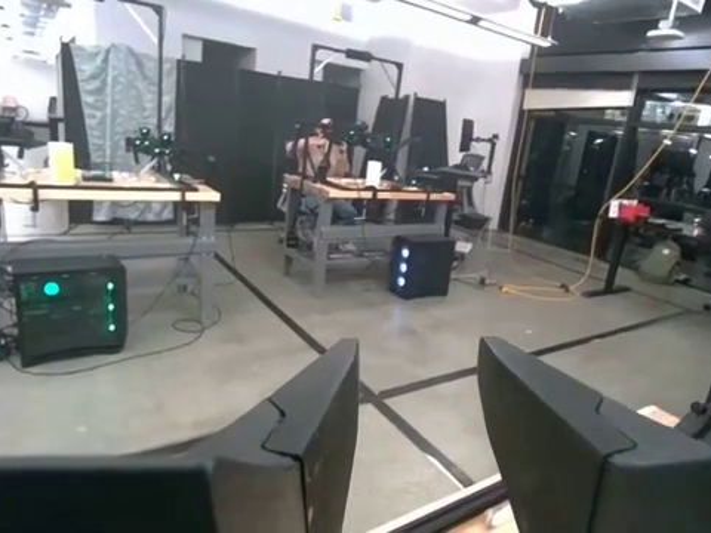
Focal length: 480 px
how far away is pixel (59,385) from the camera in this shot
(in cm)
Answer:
240.6 centimetres
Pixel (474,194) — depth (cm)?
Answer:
542.2 centimetres
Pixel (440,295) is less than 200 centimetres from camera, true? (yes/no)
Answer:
no
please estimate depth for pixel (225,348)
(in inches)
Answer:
115.0 inches
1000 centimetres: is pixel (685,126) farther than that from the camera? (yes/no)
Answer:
no
